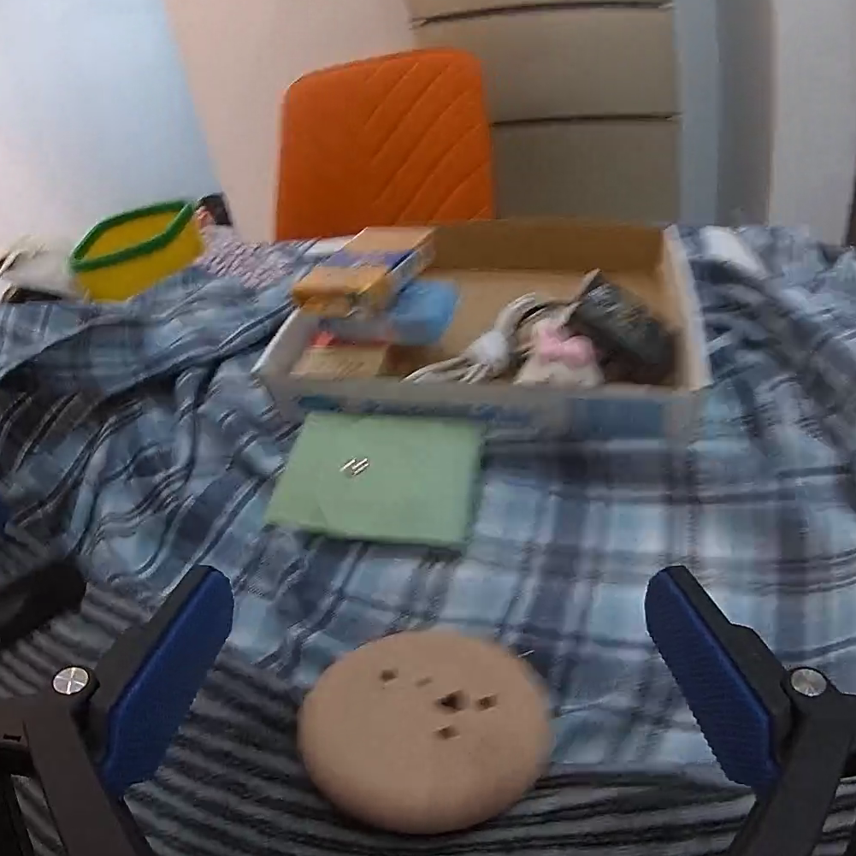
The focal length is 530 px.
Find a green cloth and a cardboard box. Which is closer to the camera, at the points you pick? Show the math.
Green cloth: at (413, 493), depth: about 23.6 cm
Cardboard box: at (493, 262), depth: about 39.3 cm
Compare the depths: 23.6 < 39.3
Answer: green cloth
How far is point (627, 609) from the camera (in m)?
0.189
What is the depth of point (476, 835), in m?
0.116
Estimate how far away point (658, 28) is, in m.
0.730
